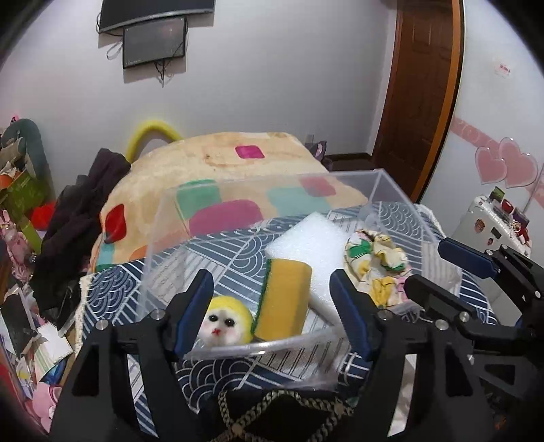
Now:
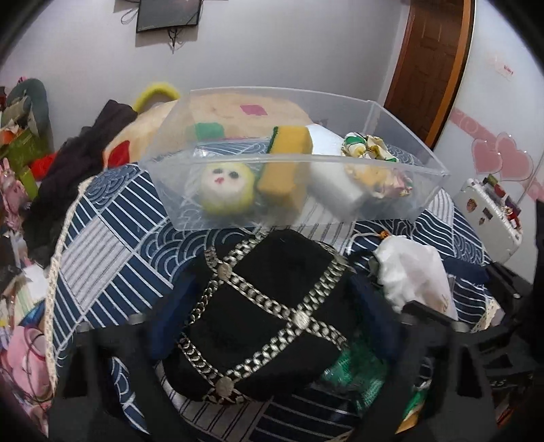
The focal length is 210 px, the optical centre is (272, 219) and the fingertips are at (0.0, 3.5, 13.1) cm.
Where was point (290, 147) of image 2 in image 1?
[286, 293]
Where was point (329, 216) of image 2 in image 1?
[329, 333]
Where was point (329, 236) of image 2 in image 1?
[329, 354]
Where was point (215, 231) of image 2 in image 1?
[221, 361]
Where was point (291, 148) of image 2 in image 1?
[287, 294]
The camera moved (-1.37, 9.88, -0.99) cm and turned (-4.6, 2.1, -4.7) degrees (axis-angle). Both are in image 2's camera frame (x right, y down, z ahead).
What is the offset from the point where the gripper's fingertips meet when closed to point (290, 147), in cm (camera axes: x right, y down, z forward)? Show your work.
In image 1: (286, 293)
Lens distortion: small
Corrected for the turn = (286, 293) rotated by (4.6, -2.1, 4.7) degrees = (273, 275)
Parallax in y = 275 - 147 = 128 px
Pixels from centre = 275 - 219 = 56 px
Depth = (focal length * move down - pixels from centre * move ahead) / parallax = (210 * 9.88 - 56 * (-0.99)) / 128 = (2074.8 - (-55.44)) / 128 = 2130.24 / 128 = 16.6 cm
Right of the camera ~ 1.4 cm
Down from the camera ~ -6.0 cm
Offset = (right, down, depth) - fingertips = (1.4, -6.0, 16.6) - (0.0, 3.5, 13.1) = (1.4, -9.5, 3.5) cm
Between the fingers? no
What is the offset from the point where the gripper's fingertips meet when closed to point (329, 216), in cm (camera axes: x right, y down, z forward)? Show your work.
In image 1: (329, 333)
Lens distortion: too large to triangulate
Depth by eye ~ 17.7 cm
Right of the camera ~ 5.0 cm
Down from the camera ~ -0.3 cm
Offset = (right, down, depth) - fingertips = (5.0, -0.3, 17.7) - (0.0, 3.5, 13.1) = (5.0, -3.8, 4.6) cm
Between the fingers? no
